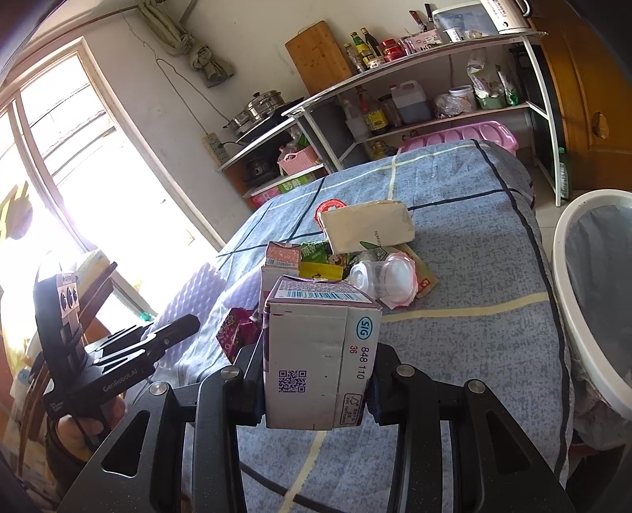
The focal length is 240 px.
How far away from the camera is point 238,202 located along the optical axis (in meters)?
1.503

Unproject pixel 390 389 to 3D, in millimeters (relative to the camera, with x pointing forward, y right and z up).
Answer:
(72, 26, -42)

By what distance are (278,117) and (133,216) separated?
135.5 centimetres

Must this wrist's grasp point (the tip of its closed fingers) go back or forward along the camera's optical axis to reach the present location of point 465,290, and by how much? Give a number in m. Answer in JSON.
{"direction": "forward", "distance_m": 0.035}

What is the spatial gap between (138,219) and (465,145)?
202.0 cm

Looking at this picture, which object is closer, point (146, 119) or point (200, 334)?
point (200, 334)

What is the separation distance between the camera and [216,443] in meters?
0.046

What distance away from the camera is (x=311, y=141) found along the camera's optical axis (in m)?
1.003

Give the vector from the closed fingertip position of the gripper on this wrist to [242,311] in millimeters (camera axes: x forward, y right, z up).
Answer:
(108, -74, -11)

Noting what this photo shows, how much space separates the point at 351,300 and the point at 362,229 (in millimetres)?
139

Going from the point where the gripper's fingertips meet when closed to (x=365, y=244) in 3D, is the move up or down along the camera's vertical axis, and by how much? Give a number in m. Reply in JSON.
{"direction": "up", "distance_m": 0.055}

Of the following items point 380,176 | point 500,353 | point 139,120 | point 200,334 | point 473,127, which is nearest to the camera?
point 500,353

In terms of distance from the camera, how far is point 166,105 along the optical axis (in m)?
1.059

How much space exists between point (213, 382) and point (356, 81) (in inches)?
39.18

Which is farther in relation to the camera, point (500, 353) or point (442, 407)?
point (500, 353)

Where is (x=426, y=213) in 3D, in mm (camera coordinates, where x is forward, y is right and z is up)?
(252, 127, 59)

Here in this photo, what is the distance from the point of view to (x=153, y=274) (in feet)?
5.427

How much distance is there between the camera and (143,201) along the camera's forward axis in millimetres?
1512

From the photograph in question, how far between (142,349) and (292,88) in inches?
63.12

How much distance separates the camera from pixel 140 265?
156.7cm

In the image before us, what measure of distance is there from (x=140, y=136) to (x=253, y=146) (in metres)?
0.733

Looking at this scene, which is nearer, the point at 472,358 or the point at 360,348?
the point at 360,348

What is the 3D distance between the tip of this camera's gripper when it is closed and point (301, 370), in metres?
0.056

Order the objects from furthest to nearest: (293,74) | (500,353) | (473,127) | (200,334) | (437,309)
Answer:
(293,74) → (473,127) → (200,334) → (437,309) → (500,353)

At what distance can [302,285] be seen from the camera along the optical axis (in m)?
0.103

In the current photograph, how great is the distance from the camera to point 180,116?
1.140 metres

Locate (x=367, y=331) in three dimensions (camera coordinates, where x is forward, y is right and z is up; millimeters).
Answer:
(75, 17, -21)
